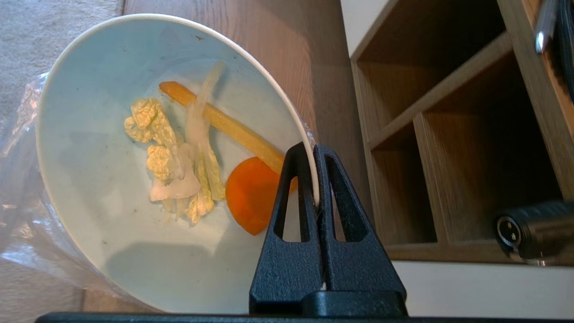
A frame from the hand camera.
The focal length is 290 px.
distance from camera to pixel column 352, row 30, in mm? 604 mm
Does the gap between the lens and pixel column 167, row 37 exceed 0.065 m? yes
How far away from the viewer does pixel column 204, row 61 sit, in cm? 13.4 cm
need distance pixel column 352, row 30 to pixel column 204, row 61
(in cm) 55.2 cm
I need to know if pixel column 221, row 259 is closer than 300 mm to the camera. yes
